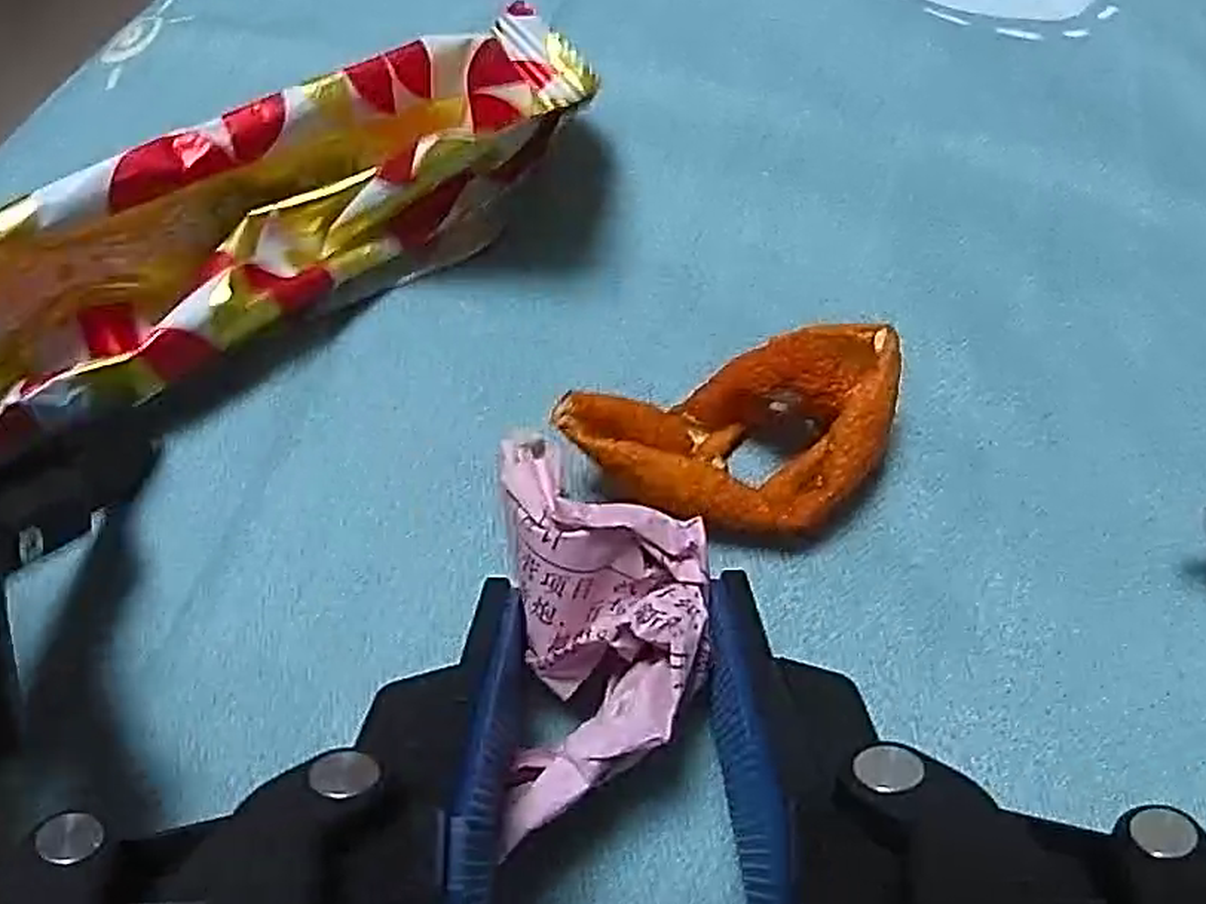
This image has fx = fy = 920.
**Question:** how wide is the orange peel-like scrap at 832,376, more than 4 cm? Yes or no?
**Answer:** no

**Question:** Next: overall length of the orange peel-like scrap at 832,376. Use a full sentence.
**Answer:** The longest measurement of the orange peel-like scrap at 832,376 is around 4.3 cm.

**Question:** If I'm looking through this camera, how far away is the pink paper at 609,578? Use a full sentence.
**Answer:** The distance from the camera to the pink paper at 609,578 is 11.8 cm.

